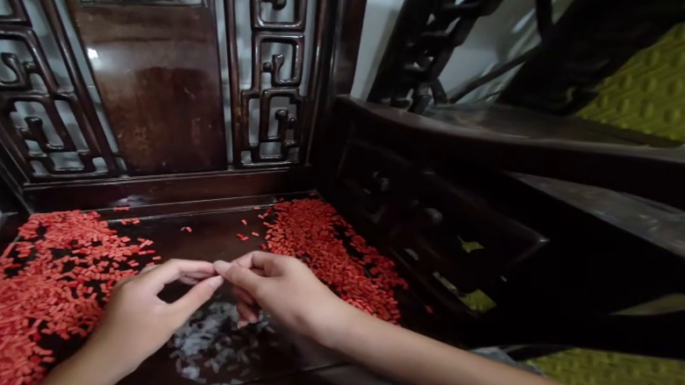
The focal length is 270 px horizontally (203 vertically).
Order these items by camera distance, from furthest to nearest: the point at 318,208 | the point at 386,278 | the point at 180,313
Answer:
the point at 318,208 > the point at 386,278 > the point at 180,313

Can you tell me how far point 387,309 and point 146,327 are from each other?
28.1cm

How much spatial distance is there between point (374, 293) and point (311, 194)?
0.306 metres

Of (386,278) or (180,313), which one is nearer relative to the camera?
(180,313)

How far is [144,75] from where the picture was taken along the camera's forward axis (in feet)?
1.181

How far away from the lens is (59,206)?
1.213 ft

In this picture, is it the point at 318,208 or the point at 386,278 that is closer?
the point at 386,278

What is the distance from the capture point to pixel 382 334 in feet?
0.584

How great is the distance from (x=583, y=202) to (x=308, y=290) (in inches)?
10.06

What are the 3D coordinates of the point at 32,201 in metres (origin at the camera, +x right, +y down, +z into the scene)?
(-0.528, 0.003, 0.344)

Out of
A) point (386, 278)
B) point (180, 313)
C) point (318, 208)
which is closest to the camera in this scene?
point (180, 313)

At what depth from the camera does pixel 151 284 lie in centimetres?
17.7

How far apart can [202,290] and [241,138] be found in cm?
35.7

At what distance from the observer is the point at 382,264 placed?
414 mm

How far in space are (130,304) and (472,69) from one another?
0.811m

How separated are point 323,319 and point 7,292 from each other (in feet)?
1.258

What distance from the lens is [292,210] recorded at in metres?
0.526

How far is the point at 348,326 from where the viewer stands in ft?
0.593

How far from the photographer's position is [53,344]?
0.573 feet

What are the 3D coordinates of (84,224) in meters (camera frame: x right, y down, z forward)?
(-0.423, 0.058, 0.350)

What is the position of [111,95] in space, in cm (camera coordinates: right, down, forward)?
(-31.8, -18.9, 34.7)

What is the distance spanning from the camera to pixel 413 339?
0.579ft
